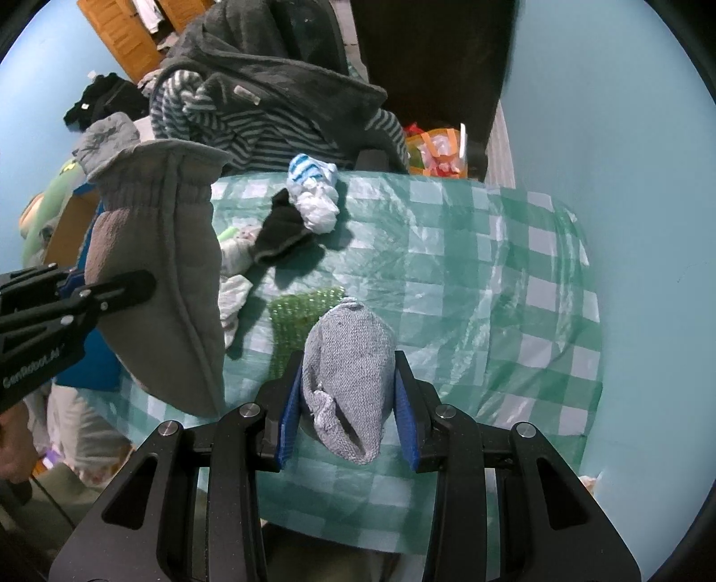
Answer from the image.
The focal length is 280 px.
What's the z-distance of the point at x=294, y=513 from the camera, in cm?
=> Approx. 19.5 cm.
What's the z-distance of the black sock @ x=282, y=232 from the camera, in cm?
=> Approx. 24.8 cm.
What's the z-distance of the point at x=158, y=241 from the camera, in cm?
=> Approx. 12.3 cm.
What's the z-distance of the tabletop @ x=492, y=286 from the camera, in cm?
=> Approx. 23.3 cm.
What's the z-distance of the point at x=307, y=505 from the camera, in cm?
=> Approx. 19.7 cm.
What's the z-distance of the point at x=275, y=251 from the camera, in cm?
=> Approx. 24.8 cm.
